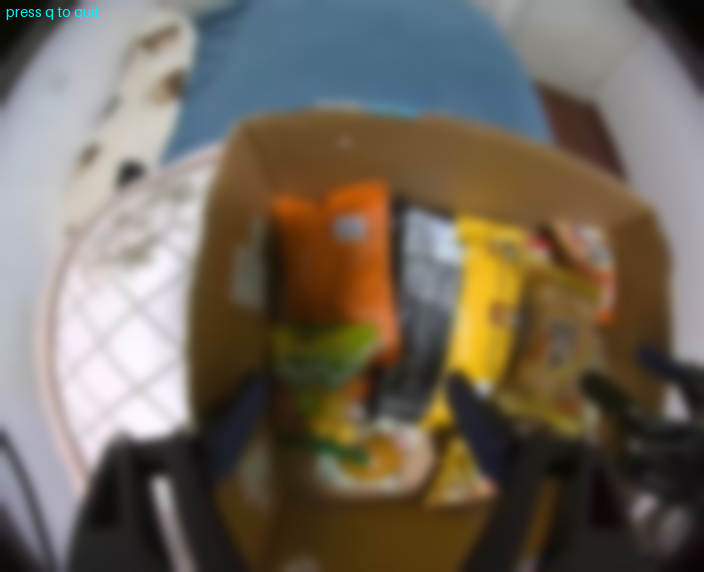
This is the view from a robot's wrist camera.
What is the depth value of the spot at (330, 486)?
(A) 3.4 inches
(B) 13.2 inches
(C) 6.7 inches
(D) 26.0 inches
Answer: C
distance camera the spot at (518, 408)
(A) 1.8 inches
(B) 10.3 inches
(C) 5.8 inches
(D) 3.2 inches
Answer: C
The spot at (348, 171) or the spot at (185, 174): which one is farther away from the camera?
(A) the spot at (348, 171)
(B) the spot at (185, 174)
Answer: B
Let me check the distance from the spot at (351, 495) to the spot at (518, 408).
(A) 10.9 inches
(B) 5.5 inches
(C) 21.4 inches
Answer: B
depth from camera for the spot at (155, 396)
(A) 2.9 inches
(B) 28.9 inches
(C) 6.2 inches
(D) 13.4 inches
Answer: C
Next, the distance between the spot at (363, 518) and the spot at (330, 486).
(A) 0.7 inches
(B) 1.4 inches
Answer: B
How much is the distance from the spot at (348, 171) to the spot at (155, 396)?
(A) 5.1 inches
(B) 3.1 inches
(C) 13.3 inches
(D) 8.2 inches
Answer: D
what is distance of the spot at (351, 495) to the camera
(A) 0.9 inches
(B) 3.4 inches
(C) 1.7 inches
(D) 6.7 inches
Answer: D
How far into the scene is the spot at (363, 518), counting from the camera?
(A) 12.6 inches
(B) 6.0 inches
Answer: B
